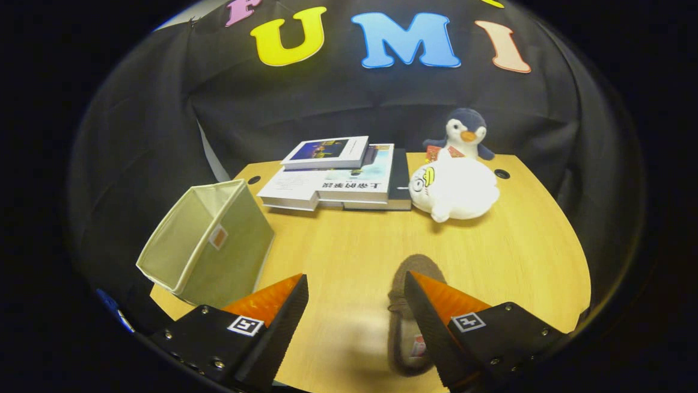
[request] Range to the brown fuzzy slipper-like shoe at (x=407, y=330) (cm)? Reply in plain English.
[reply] From the lens, the brown fuzzy slipper-like shoe at (x=407, y=330) is about 17.6 cm away.
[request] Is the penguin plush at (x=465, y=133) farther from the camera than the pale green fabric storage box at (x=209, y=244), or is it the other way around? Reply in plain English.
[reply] Seen from the camera, of the penguin plush at (x=465, y=133) and the pale green fabric storage box at (x=209, y=244) the further one is the penguin plush.
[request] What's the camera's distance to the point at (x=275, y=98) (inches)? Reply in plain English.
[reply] The point at (x=275, y=98) is at a depth of 27.1 in.
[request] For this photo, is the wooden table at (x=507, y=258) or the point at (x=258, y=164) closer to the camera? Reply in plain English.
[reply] Of the wooden table at (x=507, y=258) and the point at (x=258, y=164), the shallower in depth is the wooden table at (x=507, y=258).
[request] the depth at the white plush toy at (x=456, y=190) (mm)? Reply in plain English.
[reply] From the viewpoint of this photo, the white plush toy at (x=456, y=190) is 341 mm away.
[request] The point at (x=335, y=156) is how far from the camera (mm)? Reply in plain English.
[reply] In camera coordinates, the point at (x=335, y=156) has a depth of 513 mm.
